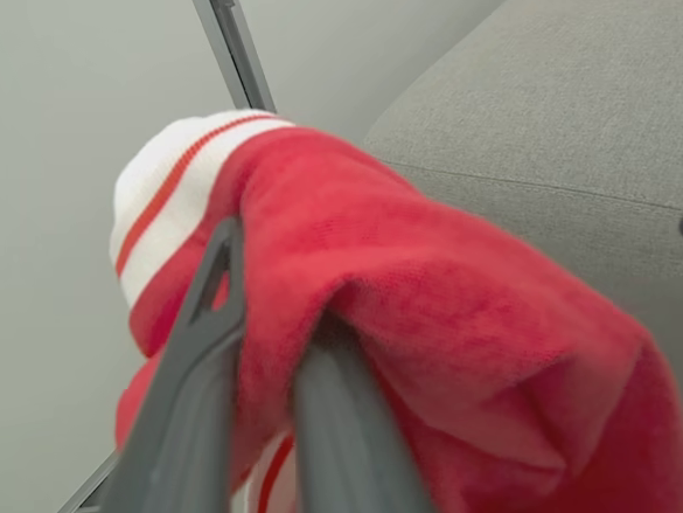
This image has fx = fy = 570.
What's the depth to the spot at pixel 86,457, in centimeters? about 69.3 centimeters
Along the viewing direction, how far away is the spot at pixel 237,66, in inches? about 29.7 inches
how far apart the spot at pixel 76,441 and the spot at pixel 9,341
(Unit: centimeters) about 16.3 centimeters
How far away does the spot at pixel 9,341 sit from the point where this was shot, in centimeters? about 58.5 centimeters
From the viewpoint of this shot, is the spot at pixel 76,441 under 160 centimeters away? yes
